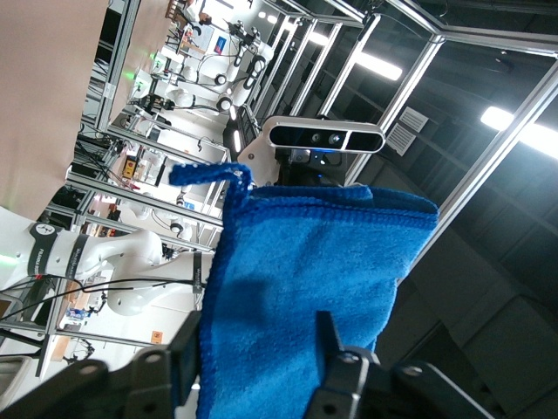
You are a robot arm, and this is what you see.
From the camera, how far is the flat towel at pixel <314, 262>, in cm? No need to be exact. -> 15
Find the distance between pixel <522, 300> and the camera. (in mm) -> 2014
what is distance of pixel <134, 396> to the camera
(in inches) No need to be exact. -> 3
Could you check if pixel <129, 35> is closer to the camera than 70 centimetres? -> no
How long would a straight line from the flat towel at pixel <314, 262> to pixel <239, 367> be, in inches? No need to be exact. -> 2
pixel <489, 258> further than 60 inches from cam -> yes
